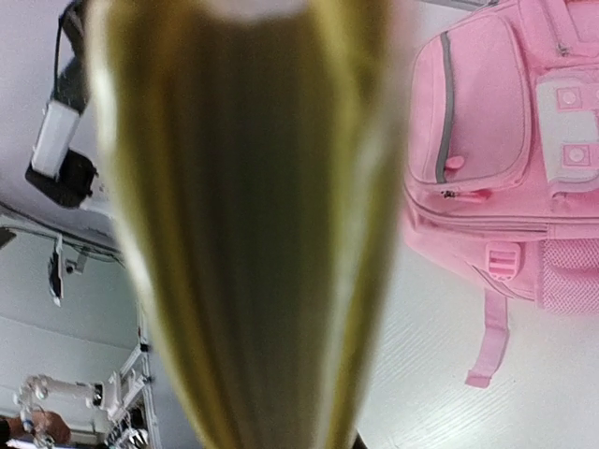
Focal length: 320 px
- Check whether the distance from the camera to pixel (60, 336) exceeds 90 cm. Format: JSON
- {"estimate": true}
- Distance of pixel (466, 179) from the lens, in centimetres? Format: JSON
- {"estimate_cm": 27.0}
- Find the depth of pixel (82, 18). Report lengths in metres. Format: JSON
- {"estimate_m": 0.261}
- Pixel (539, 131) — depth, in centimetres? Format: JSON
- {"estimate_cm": 21.6}
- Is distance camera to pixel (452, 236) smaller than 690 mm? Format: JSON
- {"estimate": true}
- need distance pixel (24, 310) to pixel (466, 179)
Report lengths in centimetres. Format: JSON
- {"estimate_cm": 204.7}
